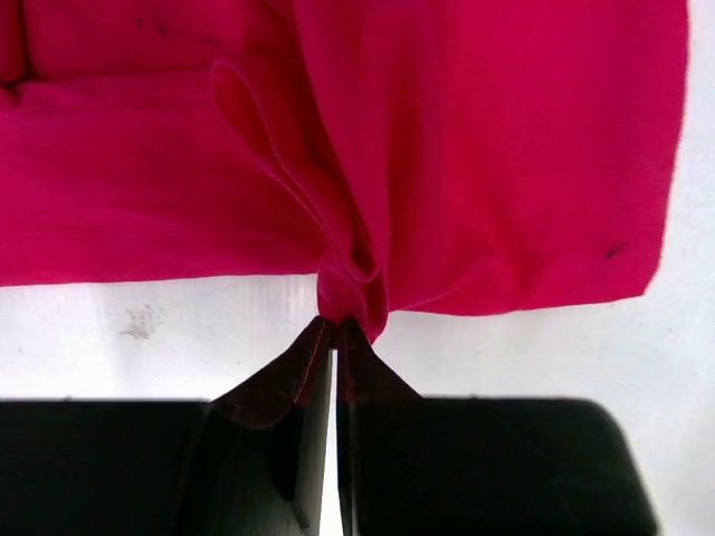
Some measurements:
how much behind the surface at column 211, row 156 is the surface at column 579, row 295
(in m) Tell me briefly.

Around 0.032 m deeper.

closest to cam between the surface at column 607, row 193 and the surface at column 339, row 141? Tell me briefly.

The surface at column 339, row 141 is closest.

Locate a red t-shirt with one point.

column 470, row 145

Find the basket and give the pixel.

I can't see the basket here.

